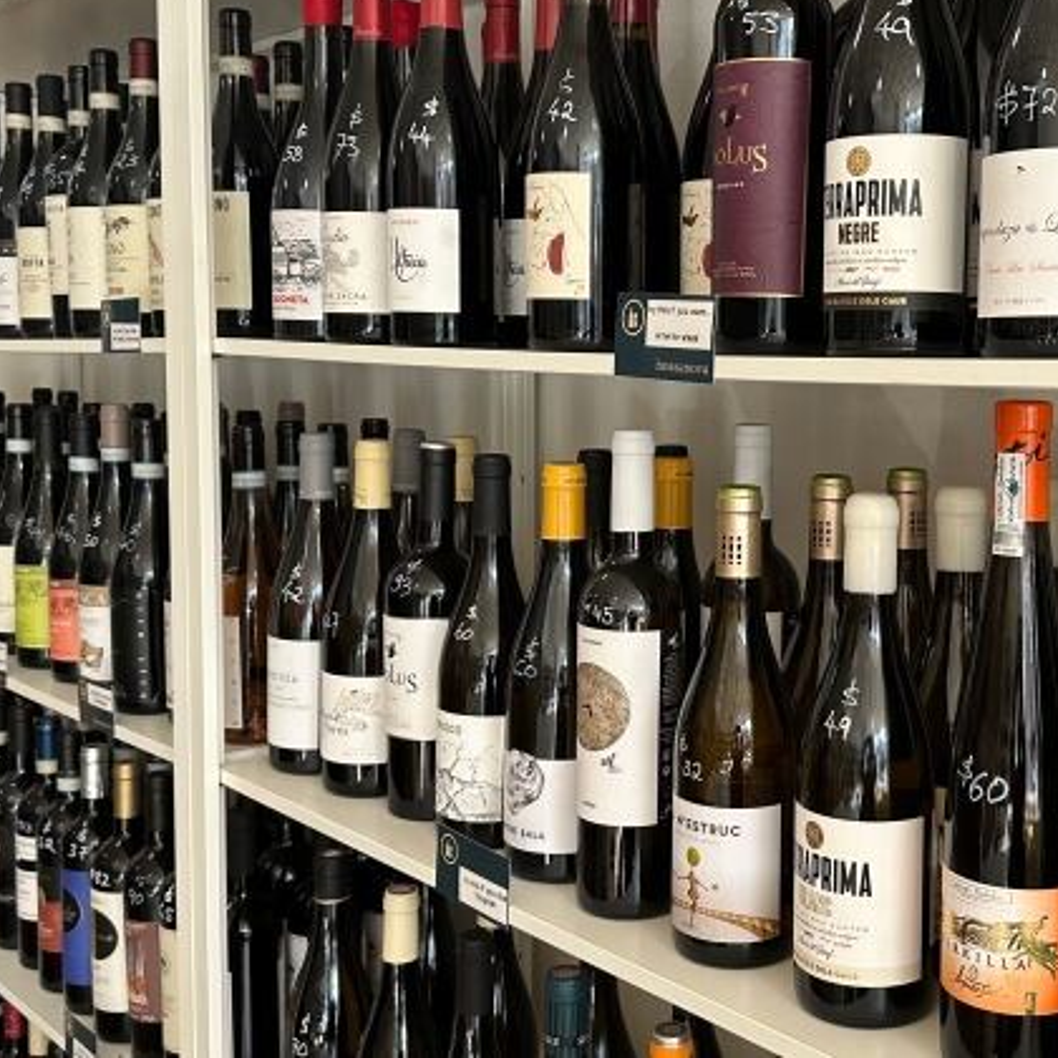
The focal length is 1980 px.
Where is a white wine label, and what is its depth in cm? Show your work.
Pixel: (620, 726)
Edges: (615, 631), (620, 824)
Apparent size = √((620 - 615)² + (824 - 631)²) = 193 px
Real size ≈ 12.6 cm
Depth = focal length · real size / apparent size = 1980 · 12.6 / 193 = 129.3 cm
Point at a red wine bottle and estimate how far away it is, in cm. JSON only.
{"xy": [442, 177], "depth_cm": 151.9}
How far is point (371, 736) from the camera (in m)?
1.572
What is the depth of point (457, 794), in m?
1.418
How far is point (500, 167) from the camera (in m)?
1.603
